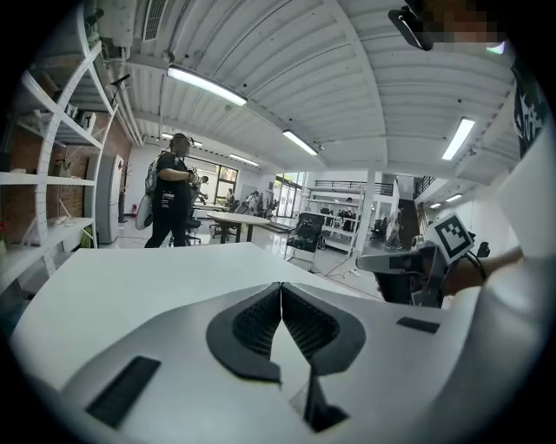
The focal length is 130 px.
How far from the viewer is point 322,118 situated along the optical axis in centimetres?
213.4

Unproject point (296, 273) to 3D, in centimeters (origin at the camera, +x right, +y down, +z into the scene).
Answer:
(6.6, 19.8, 45.8)

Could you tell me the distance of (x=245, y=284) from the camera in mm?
349

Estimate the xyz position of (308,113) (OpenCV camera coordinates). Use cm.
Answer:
(57.8, -205.4, 206.8)

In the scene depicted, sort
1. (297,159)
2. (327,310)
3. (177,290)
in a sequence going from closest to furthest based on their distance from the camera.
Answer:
1. (327,310)
2. (177,290)
3. (297,159)

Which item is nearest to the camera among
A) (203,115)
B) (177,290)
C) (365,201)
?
(177,290)

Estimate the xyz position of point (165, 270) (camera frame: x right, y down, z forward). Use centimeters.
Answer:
(-34.0, 15.2, 30.7)

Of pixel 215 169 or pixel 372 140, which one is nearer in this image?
pixel 372 140

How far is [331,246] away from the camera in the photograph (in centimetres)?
381.4

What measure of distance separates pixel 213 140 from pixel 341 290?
4365 mm

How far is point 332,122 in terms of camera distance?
2187 mm

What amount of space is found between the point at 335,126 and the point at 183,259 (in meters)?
3.21

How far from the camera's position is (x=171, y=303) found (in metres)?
0.21

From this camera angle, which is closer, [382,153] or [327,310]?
[327,310]

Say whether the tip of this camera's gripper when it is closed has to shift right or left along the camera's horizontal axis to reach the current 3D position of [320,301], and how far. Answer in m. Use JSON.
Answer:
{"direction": "right", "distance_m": 0.019}

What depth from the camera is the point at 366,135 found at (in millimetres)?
2208

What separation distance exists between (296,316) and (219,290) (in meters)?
0.29

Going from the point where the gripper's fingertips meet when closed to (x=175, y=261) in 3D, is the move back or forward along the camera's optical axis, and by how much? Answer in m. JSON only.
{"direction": "forward", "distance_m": 0.258}

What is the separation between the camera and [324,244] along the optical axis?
11.818ft

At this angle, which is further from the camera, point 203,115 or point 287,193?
point 287,193

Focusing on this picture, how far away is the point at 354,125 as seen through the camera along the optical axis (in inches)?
80.74

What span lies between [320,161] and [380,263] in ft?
14.27

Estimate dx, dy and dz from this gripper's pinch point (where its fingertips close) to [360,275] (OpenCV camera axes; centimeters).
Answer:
(155.1, 100.2, 202.6)

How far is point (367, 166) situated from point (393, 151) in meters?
0.92

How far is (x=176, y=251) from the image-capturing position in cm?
44.1

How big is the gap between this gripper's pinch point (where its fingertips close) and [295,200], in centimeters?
519.5

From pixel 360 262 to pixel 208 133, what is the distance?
4400 millimetres
